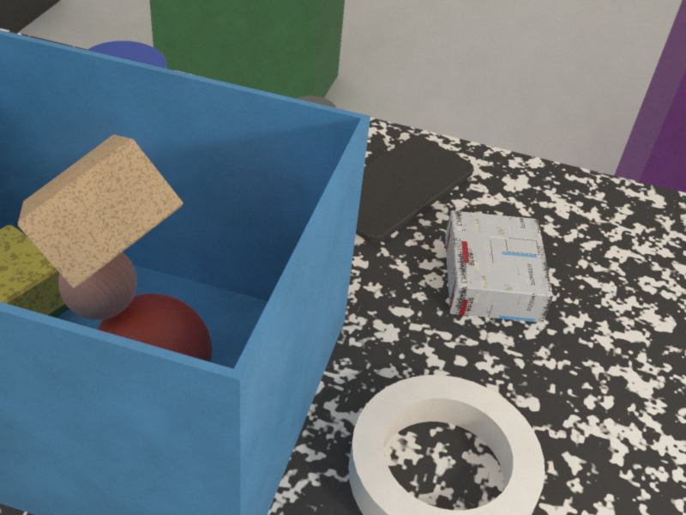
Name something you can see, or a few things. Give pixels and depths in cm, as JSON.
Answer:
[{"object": "ball", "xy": [102, 290], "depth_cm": 44.4}, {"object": "phone", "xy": [406, 185], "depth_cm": 68.1}, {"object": "box", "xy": [97, 209], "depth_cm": 36.7}]

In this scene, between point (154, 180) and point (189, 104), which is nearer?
point (154, 180)

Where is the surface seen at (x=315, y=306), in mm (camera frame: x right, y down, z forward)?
(-15, 27, 440)

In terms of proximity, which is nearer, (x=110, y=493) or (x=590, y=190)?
(x=110, y=493)

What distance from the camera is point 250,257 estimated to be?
21.79 inches

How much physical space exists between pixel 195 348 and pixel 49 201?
5.61 inches

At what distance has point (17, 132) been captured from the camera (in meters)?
0.540

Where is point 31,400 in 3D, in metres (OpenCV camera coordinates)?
(-0.142, 0.065, 0.370)

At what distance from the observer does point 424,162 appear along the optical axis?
0.707m

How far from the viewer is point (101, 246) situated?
1.215 ft

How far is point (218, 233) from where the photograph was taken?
1.796ft

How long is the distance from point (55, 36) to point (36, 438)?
2420mm

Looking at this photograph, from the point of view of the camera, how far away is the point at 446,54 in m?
2.683

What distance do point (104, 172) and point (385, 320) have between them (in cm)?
26.6

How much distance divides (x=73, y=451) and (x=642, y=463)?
0.339 metres

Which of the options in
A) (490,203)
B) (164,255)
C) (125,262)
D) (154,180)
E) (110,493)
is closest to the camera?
(154,180)

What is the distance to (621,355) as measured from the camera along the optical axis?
1.877ft

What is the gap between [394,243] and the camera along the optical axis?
0.639m
